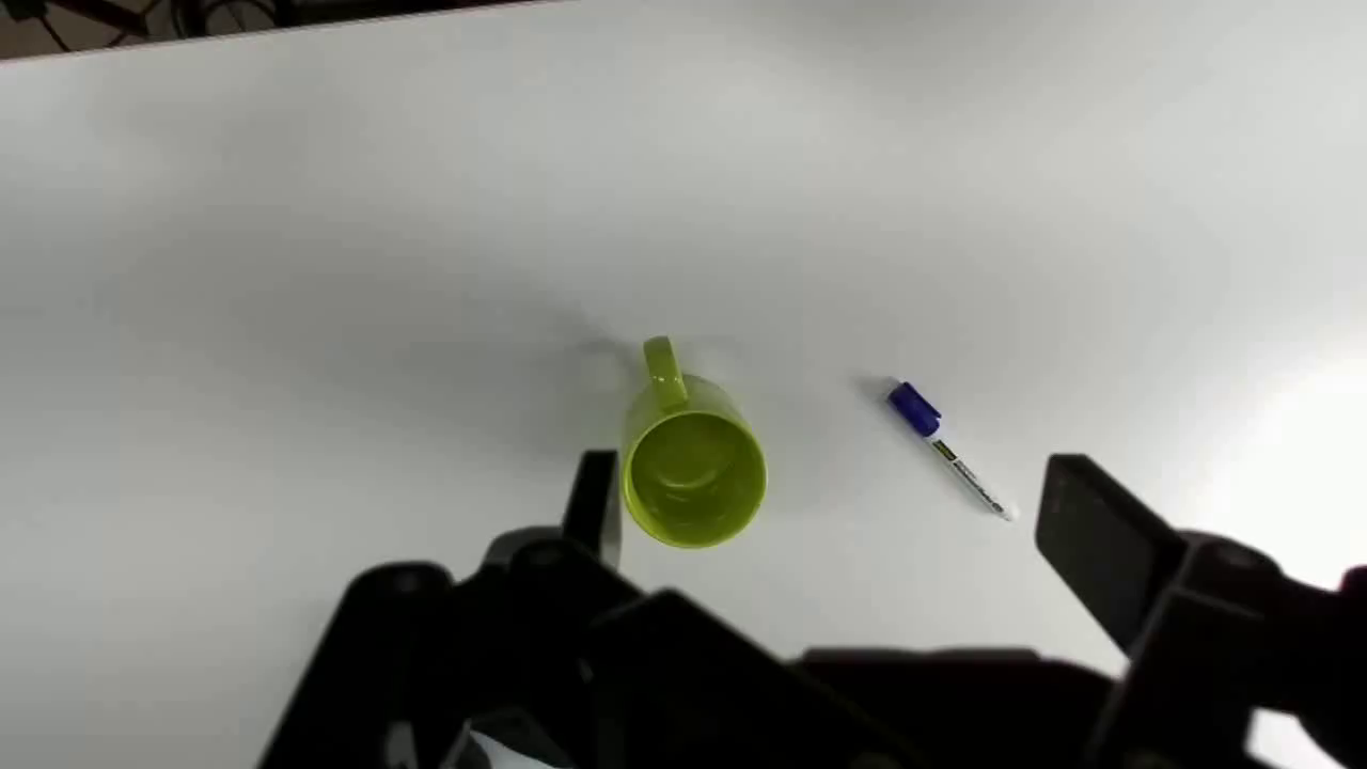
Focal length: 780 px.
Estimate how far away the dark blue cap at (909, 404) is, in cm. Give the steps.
Real size ≈ 4.0 cm
Endpoints: (894, 389), (935, 430)
Size in the image = √((935 - 894)² + (430 - 389)²) = 58 px
Depth = focal length · real size / size in the image = 780 · 4.0 / 58 = 53.8 cm
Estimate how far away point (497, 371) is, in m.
0.524
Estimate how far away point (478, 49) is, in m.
0.477
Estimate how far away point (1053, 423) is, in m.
0.566
